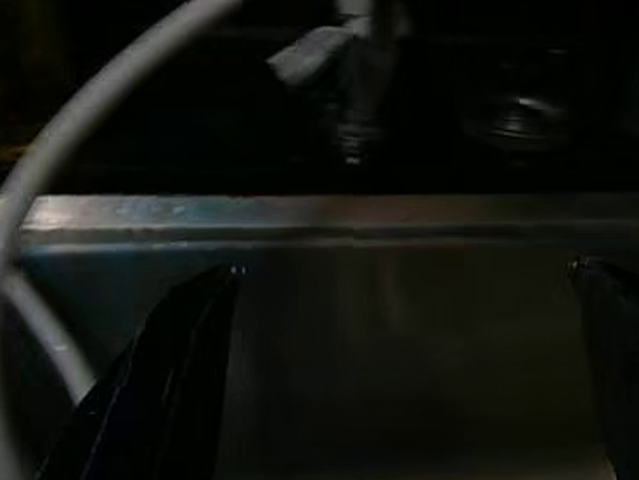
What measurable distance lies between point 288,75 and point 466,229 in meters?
0.13

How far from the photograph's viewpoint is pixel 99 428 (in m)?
0.07

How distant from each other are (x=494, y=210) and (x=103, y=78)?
0.24m

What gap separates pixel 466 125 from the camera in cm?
43.4

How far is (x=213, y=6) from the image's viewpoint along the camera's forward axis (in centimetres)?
26.4

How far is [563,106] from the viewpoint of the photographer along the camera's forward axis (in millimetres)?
452

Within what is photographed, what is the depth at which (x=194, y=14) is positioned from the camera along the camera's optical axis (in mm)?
263

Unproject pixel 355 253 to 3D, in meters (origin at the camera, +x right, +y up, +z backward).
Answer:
(0.020, -0.007, -0.387)

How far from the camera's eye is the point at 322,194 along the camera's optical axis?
15.55 inches

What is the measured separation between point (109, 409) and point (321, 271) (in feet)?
1.04

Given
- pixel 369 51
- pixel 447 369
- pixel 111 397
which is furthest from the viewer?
pixel 447 369

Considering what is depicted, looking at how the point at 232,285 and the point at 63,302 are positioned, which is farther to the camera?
the point at 63,302

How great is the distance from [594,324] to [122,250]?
307 mm

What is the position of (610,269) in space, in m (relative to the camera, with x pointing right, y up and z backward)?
(0.042, -0.004, -0.099)

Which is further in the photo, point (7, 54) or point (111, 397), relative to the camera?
point (7, 54)

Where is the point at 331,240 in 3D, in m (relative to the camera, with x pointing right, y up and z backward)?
(0.007, 0.000, -0.387)

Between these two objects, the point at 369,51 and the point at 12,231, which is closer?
the point at 12,231

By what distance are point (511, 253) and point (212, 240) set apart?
0.550 ft

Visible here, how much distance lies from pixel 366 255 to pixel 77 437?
32.1 cm

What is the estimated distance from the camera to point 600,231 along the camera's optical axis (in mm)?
399

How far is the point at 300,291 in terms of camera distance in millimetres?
395

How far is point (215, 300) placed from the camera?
0.09 metres

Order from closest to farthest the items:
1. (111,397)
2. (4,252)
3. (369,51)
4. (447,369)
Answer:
1. (111,397)
2. (4,252)
3. (369,51)
4. (447,369)
